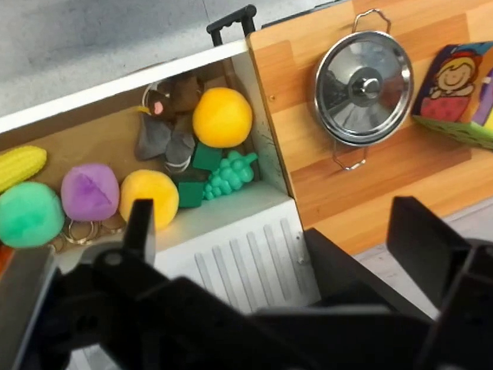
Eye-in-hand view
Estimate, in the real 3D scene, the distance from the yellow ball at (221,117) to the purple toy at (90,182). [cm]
I get 14.5 cm.
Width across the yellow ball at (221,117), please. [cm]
Roughly 6.0 cm.
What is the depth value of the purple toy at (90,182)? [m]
The depth is 0.428 m.
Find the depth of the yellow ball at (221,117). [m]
0.435 m from the camera.
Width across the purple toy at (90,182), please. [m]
Looks like 0.057 m.
